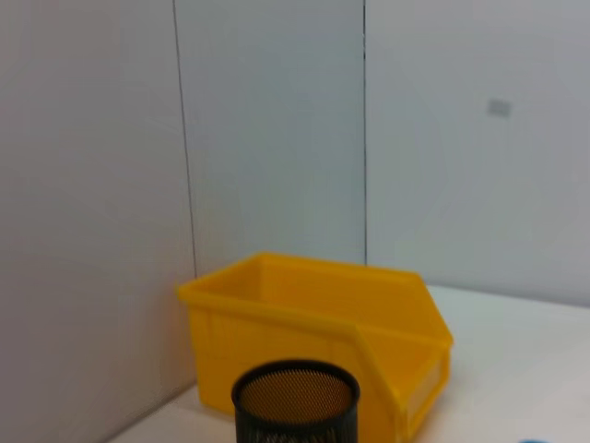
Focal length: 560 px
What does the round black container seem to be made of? Metal mesh
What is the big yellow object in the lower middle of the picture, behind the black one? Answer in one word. Bin
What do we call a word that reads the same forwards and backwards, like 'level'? A word that reads the same in both directions is called a palindrome.
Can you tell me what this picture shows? A yellow open-front plastic bin sits on a white surface against pale panels, with a black mesh cup in front of it and a bit of something blue at the bottom edge.
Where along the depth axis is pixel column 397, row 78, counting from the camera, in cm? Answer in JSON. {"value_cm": 84.9}
